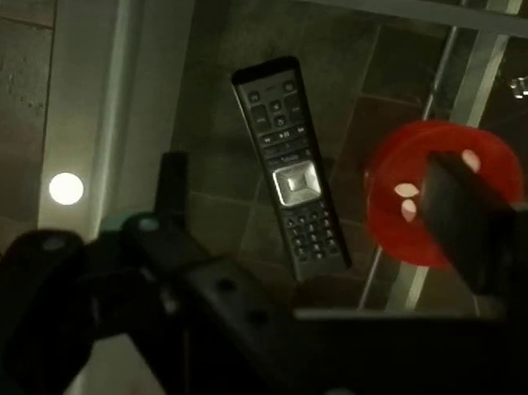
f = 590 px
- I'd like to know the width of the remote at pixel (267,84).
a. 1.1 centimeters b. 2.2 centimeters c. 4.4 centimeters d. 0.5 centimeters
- c
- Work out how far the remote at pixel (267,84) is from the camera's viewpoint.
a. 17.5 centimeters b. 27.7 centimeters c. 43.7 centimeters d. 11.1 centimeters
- c
